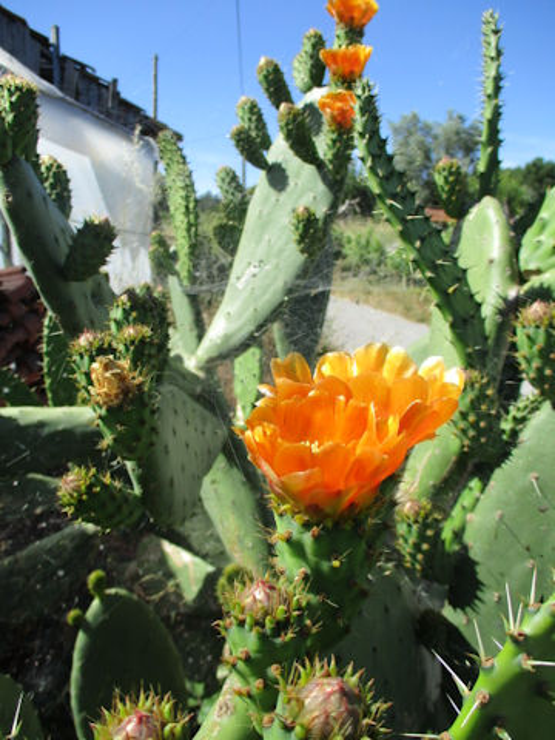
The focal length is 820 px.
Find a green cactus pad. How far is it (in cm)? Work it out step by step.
Location: (265, 248)
Edges: (201, 366), (315, 97)
Size in the image = √((315 − 201)² + (366 − 97)²) = 292 px
Physical size ≈ 30.0 cm
Depth = focal length × physical size ÷ size in the image = 820 × 30.0 ÷ 292 = 84.2 cm
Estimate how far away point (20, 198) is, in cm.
69.6
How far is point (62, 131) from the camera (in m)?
1.24
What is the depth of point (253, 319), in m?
0.83
